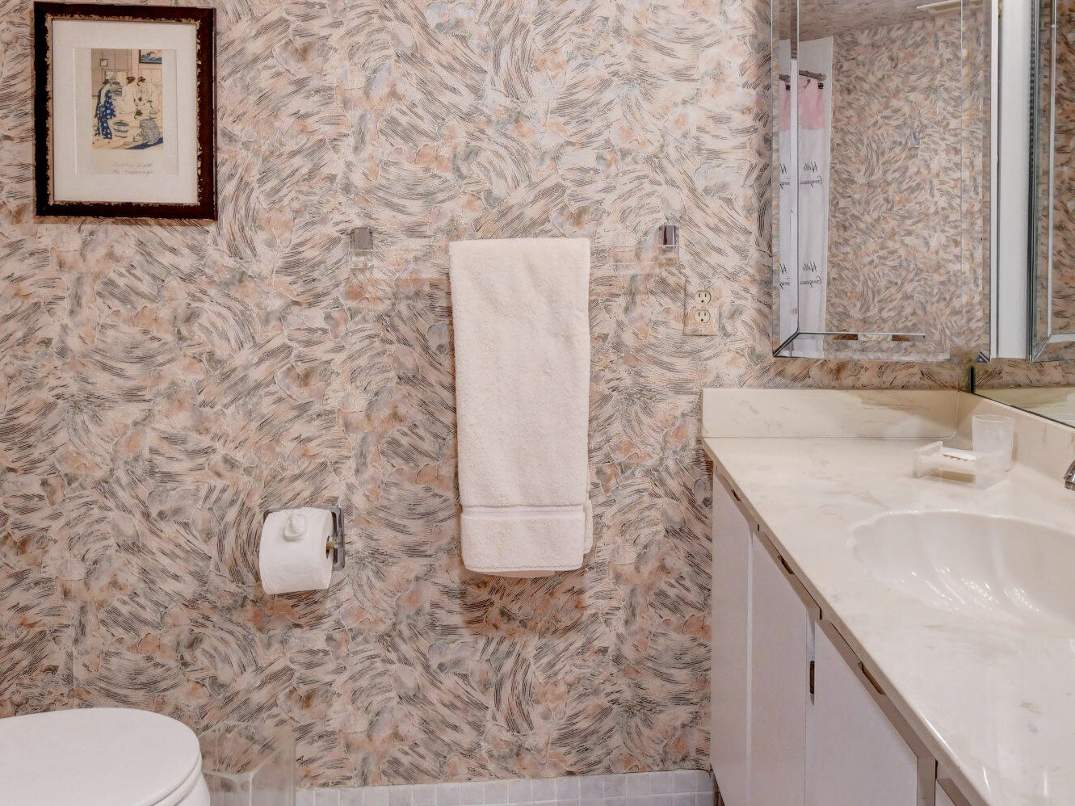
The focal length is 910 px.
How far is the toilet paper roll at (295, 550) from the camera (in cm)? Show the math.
Edge pixels: (300, 507), (300, 592)
Physical span ≈ 17.1 cm
Span in pixels = 592 - 507 = 85 px
Depth = focal length · physical span / span in pixels = 910 · 17.1 / 85 = 183.1 cm
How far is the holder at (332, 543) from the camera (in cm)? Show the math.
Edge pixels: (283, 538), (344, 538)
Physical span ≈ 12.5 cm
Span in pixels = 344 - 283 = 61 px
Depth = focal length · physical span / span in pixels = 910 · 12.5 / 61 = 186.5 cm
